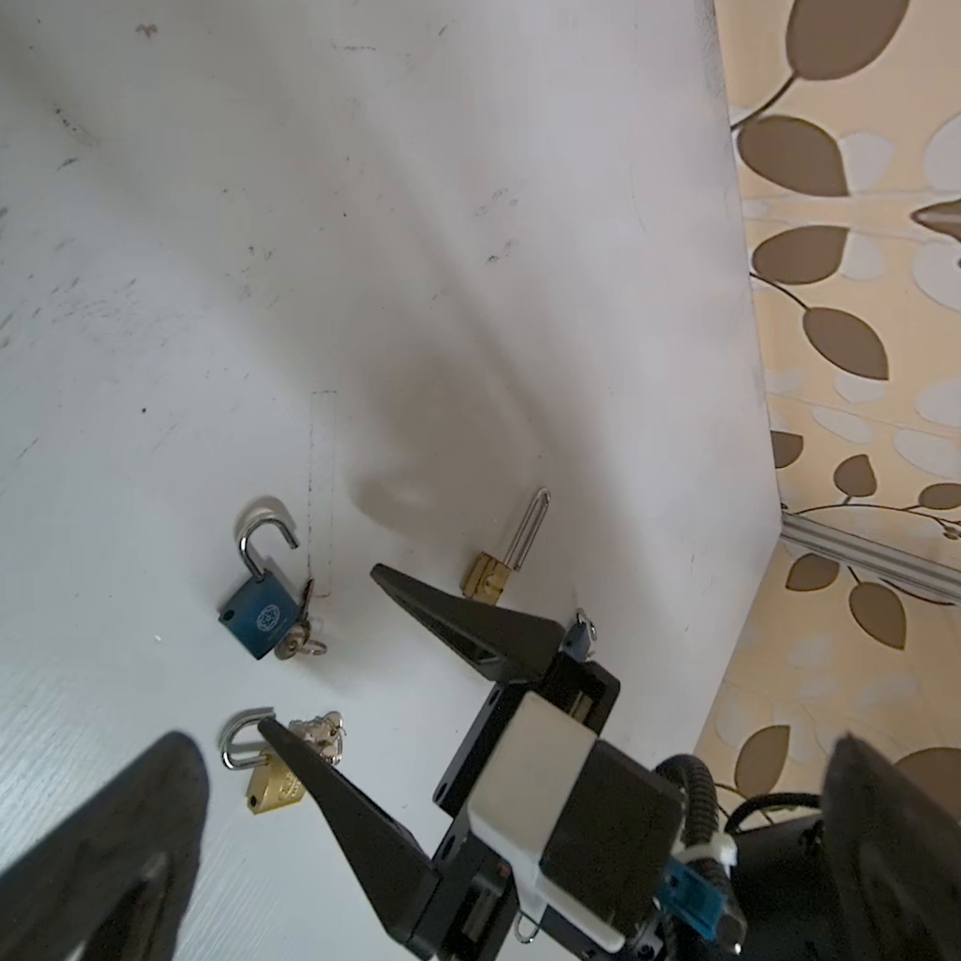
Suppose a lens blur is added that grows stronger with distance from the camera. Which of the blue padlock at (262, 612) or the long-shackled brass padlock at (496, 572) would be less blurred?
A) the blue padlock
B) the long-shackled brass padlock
A

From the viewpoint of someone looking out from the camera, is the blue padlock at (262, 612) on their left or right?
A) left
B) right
A

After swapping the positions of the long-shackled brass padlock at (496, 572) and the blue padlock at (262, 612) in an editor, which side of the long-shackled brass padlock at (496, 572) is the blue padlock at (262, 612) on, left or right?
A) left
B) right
B

